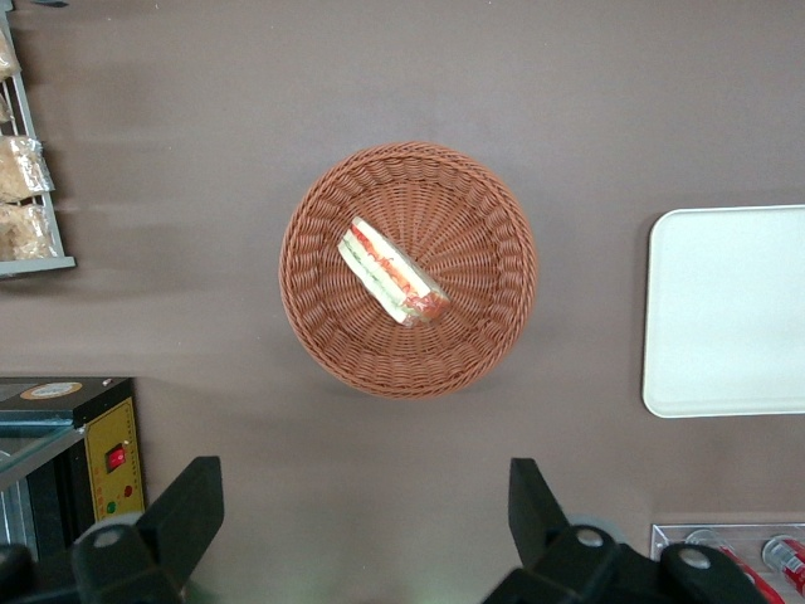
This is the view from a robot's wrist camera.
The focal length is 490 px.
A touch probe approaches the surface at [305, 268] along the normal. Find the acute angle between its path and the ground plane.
33 degrees
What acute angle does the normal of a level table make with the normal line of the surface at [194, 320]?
0 degrees
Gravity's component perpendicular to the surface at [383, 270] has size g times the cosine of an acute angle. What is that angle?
42 degrees
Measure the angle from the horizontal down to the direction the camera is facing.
81 degrees
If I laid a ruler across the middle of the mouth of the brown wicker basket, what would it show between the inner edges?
11 inches
